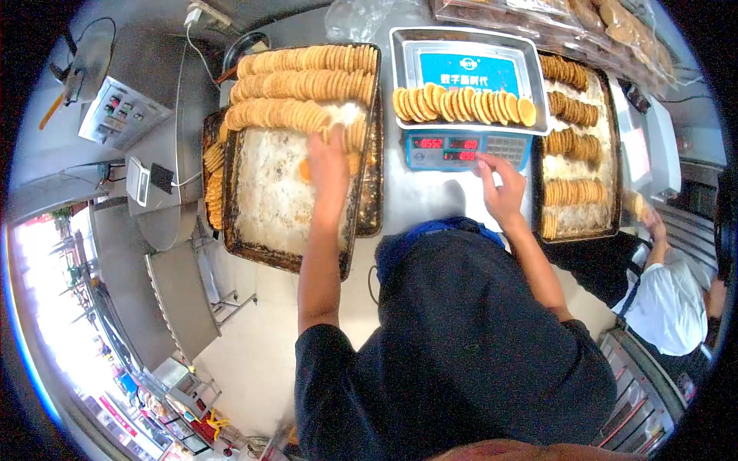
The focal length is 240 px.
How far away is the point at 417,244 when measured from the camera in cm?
49.1

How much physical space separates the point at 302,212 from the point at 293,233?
0.068 metres

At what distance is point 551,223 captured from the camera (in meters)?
0.539

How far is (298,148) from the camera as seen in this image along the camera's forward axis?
0.572 meters

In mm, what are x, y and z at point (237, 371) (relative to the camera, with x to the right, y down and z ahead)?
(-1600, 1736, 2104)

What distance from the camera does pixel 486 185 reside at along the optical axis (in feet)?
1.215

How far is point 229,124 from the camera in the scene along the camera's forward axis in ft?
1.702

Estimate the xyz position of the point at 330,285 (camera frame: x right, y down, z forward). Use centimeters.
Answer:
(-8.0, 11.5, 44.9)

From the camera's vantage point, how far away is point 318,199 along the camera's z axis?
458 mm

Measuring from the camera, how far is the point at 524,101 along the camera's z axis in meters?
0.419

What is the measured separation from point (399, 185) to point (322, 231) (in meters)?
0.293

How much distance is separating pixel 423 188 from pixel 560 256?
58.5cm

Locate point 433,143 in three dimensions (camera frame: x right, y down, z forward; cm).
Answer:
(15.1, -20.0, 53.6)

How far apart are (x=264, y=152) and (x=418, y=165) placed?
418mm

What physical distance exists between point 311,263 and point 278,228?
9.35 inches

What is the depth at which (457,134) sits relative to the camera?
20.06 inches

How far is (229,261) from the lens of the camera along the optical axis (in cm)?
179.4
